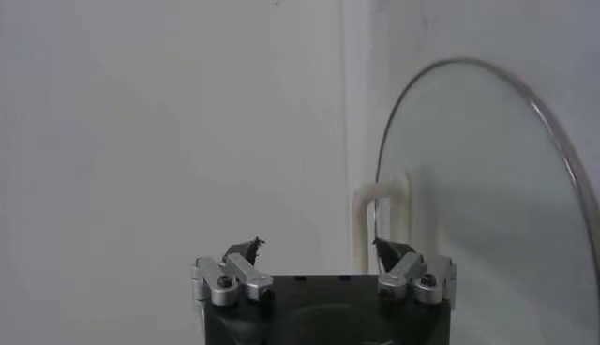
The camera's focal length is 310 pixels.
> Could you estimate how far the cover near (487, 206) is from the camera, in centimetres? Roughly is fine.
Around 20 cm
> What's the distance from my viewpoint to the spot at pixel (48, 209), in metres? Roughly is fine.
Around 0.53 m
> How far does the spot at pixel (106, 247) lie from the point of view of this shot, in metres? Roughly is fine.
Around 0.54 m
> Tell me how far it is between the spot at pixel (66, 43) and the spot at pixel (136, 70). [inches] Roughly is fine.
Around 5 in
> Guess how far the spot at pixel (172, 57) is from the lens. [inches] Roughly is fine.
Around 22 in
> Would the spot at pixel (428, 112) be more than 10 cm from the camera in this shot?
Yes
